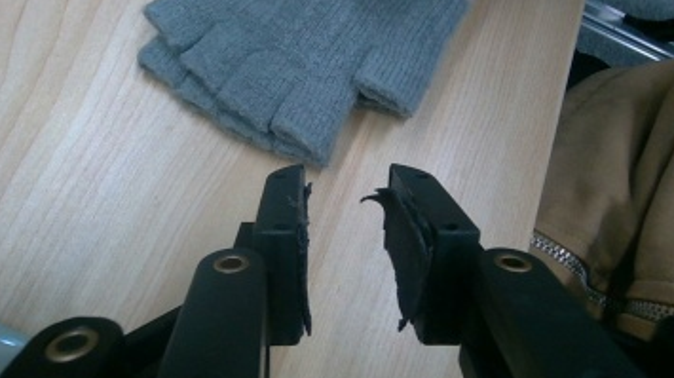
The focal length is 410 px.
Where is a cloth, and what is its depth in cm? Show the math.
Position in the image: (270, 52)
Opposite edges: (150, 73), (431, 73)
Apparent span = 431 - 150 = 281 px
Physical span ~ 12.0 cm
Distance = focal length * physical span / apparent span = 410 * 12.0 / 281 = 17.5 cm
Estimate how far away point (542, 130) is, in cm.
19.9
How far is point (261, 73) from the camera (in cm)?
17.5
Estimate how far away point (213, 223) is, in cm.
16.5
